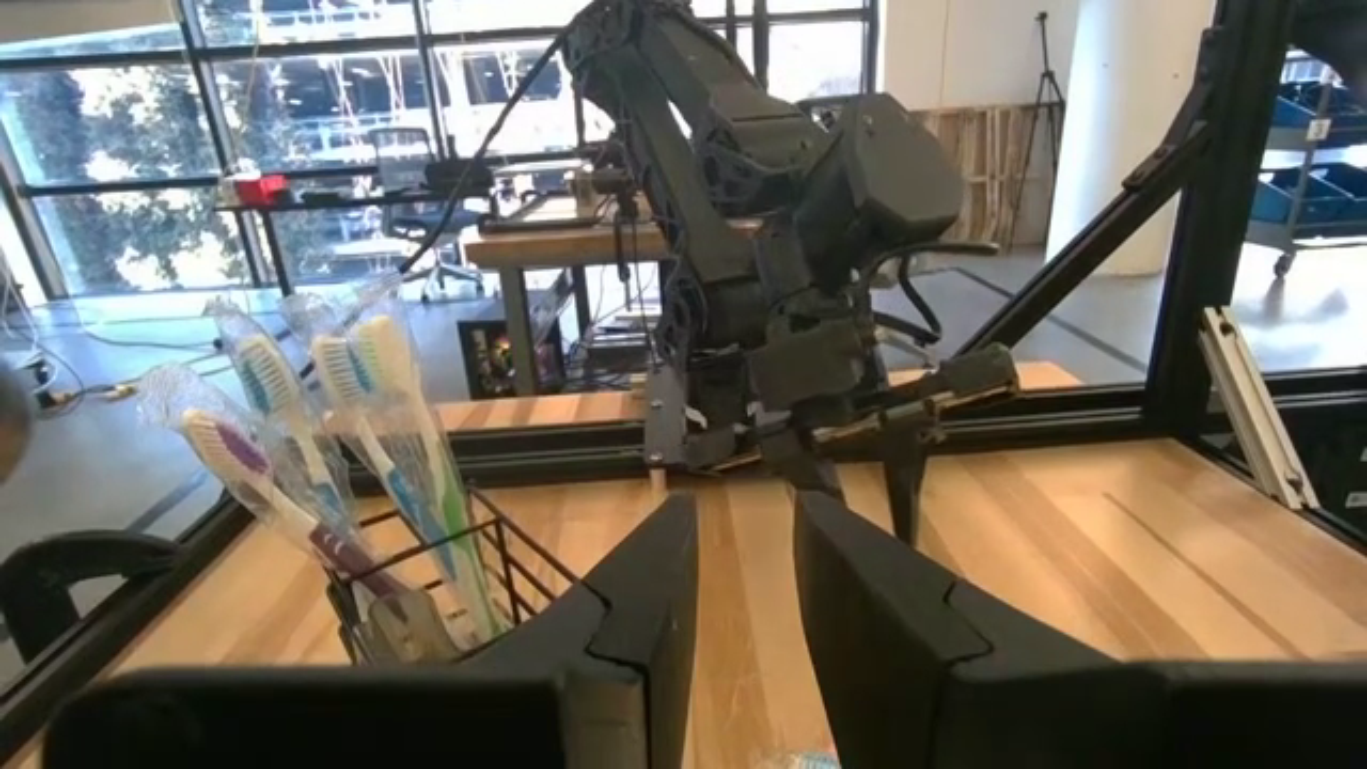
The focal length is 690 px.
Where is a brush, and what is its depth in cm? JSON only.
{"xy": [268, 377], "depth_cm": 26.2}
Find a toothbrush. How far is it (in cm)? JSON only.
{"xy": [229, 451], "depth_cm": 22.8}
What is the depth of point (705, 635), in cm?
37.5
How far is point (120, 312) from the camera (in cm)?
384.7
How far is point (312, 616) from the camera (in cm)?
40.9
